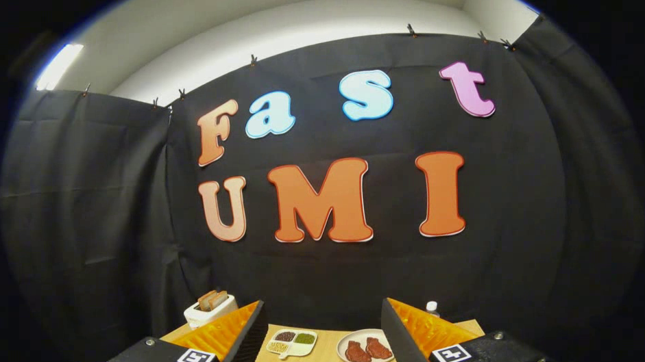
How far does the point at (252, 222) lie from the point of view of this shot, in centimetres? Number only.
81.0
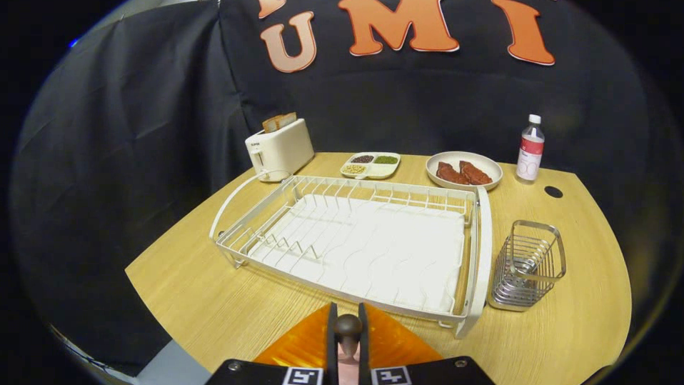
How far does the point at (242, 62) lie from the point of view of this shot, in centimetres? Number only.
84.8
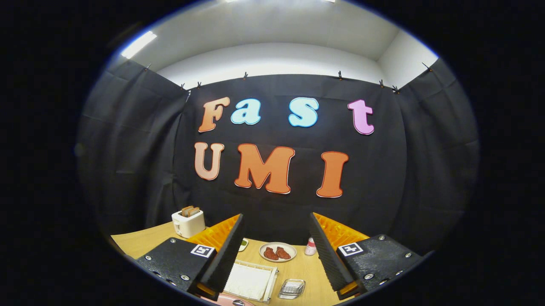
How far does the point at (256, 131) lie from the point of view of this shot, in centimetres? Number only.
83.4
